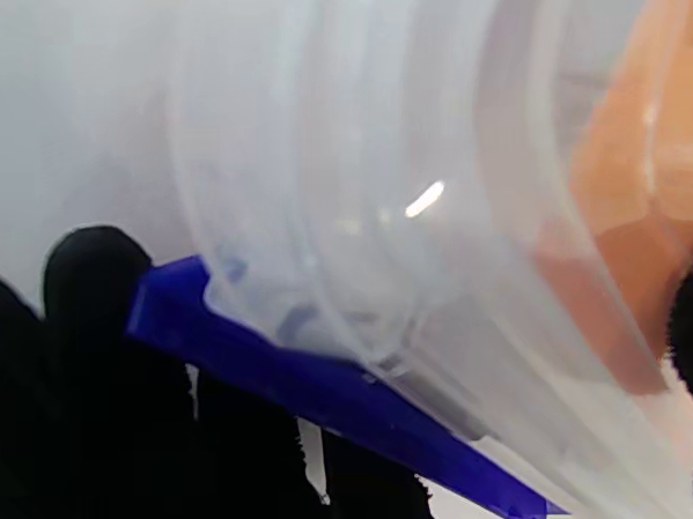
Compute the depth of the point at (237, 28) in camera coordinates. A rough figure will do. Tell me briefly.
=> Roughly 5 inches from the viewpoint.
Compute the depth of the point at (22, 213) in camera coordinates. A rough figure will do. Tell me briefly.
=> Roughly 4 inches from the viewpoint.
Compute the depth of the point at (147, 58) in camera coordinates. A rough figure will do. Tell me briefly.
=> Roughly 4 inches from the viewpoint.
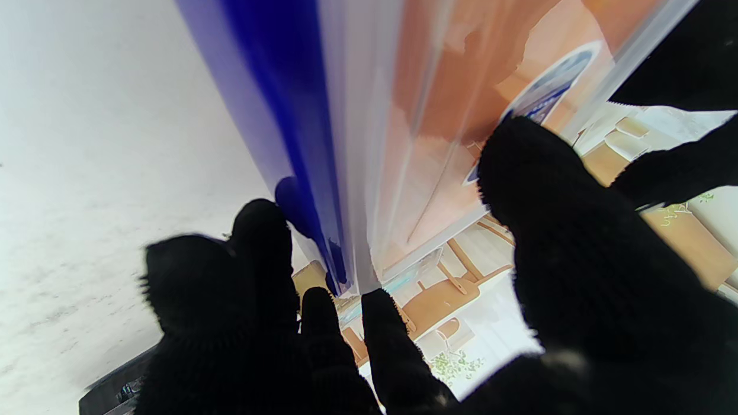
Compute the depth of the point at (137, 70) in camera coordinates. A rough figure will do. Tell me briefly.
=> Roughly 4 inches from the viewpoint.
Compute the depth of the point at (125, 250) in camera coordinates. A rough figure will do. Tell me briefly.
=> Roughly 6 inches from the viewpoint.
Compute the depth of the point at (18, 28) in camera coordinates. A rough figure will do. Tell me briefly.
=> Roughly 3 inches from the viewpoint.
